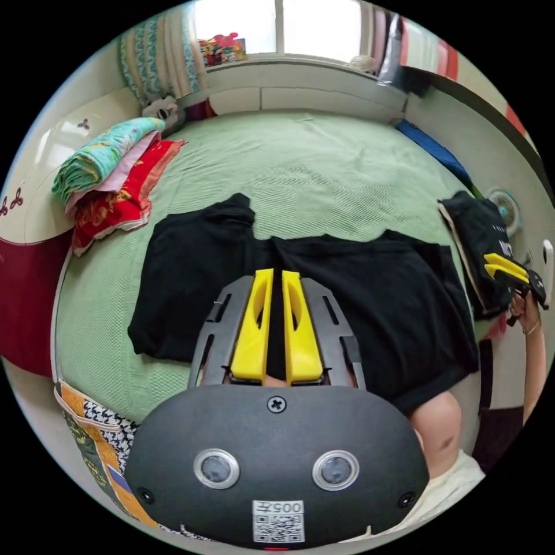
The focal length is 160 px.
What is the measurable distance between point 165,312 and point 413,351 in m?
0.444

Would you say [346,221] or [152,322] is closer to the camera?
[152,322]

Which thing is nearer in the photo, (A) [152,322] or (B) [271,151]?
(A) [152,322]

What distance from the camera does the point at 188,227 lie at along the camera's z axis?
287mm

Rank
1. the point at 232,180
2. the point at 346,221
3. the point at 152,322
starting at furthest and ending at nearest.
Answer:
the point at 232,180
the point at 346,221
the point at 152,322

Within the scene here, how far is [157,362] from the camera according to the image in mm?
219

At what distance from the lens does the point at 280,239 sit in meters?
0.282

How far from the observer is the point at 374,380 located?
0.699 feet

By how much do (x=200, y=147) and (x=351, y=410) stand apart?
87.9cm

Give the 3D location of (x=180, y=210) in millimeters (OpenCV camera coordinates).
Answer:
(-255, -184, 345)

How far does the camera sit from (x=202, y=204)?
347 mm

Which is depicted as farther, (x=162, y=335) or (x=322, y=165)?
(x=322, y=165)

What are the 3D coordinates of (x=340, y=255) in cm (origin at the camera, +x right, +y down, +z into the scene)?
(11.1, -4.9, 28.2)

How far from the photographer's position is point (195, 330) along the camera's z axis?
0.767 feet

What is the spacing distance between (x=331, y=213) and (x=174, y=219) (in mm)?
352

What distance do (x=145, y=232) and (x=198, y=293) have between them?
0.273 m

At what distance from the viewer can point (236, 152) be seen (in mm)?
455

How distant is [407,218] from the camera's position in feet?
1.085

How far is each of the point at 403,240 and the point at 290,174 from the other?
330 millimetres

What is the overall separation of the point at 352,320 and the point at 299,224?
0.206 meters

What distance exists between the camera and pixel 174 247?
0.887 ft

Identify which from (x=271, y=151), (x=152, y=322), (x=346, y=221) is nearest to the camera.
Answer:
(x=152, y=322)

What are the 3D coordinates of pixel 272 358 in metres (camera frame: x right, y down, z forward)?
(-0.010, 0.111, 0.224)
